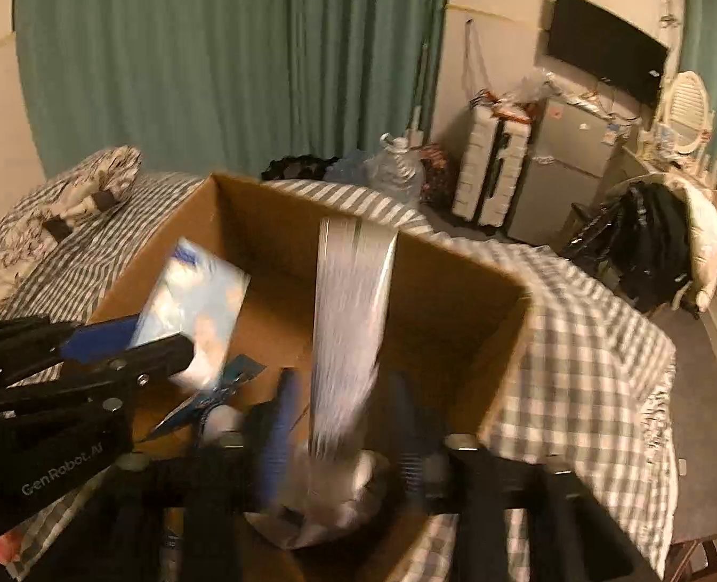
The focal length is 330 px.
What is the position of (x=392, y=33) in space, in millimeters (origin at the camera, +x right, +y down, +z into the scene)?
(206, -1449, 1423)

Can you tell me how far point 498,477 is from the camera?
0.061m

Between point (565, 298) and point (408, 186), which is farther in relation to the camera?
point (408, 186)

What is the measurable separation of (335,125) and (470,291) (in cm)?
202.8

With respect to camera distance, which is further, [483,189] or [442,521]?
[483,189]

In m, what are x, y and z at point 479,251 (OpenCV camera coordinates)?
(0.121, -0.040, 0.312)

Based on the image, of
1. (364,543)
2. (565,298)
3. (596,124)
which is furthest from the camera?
(596,124)

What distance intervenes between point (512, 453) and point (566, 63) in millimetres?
1886

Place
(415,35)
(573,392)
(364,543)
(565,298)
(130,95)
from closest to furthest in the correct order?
(364,543)
(573,392)
(565,298)
(130,95)
(415,35)

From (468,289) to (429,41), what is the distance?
186.9 centimetres

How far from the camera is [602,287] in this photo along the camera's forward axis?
362mm

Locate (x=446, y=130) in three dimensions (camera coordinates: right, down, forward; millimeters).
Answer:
(513, -922, 1689)

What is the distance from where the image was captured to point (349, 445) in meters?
0.111

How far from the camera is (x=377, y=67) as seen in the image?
156.9 cm

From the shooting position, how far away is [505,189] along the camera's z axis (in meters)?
1.398

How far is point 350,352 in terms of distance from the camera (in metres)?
0.106

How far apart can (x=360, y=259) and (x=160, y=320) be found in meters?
0.106

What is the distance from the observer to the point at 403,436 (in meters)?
0.080

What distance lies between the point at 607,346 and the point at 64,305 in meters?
0.599

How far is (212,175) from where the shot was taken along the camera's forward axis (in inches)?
7.82

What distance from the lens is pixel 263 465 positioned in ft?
0.226

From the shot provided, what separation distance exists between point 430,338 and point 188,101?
136.4cm

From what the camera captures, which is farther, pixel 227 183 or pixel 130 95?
pixel 130 95
